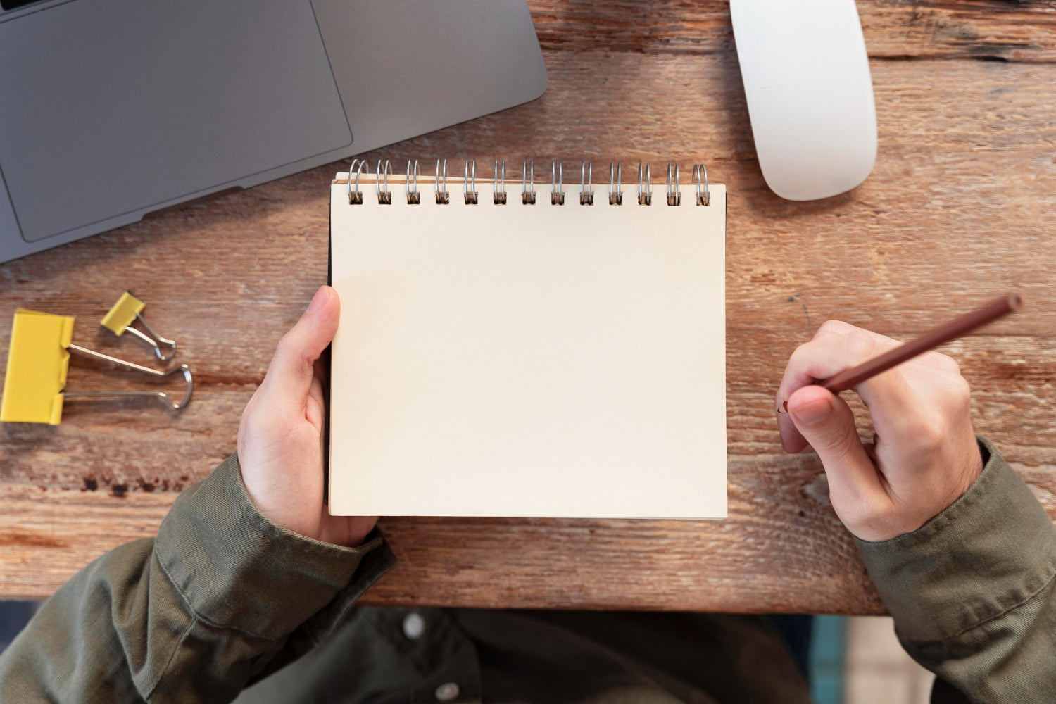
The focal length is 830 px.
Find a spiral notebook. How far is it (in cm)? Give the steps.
Location: (528, 346)
Edge pixels: (338, 336), (724, 355)
Span in the image = sqrt((724 - 338)^2 + (355 - 336)^2) = 386 px
Actual span ≈ 16.3 cm
Depth = focal length * actual span / span in the image = 830 * 16.3 / 386 = 35.0 cm
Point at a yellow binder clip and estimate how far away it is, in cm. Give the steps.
Location: (130, 317)
Edge pixels: (113, 305), (172, 355)
Span in the image = sqrt((172 - 113)^2 + (355 - 305)^2) = 77 px
Actual span ≈ 3.7 cm
Depth = focal length * actual span / span in the image = 830 * 3.7 / 77 = 39.9 cm
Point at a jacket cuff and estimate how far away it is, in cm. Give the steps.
Location: (255, 560)
Edge pixels: (158, 532), (363, 591)
Span in the image = sqrt((363 - 158)^2 + (591 - 532)^2) = 213 px
Actual span ≈ 9.1 cm
Depth = focal length * actual span / span in the image = 830 * 9.1 / 213 = 35.5 cm
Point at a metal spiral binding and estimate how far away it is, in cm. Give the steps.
Location: (528, 184)
Edge pixels: (348, 181), (705, 184)
Span in the image = sqrt((705 - 348)^2 + (184 - 181)^2) = 357 px
Actual span ≈ 15.1 cm
Depth = focal length * actual span / span in the image = 830 * 15.1 / 357 = 35.1 cm
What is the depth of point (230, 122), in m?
0.387
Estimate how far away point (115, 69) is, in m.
0.383
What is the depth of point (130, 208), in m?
0.388
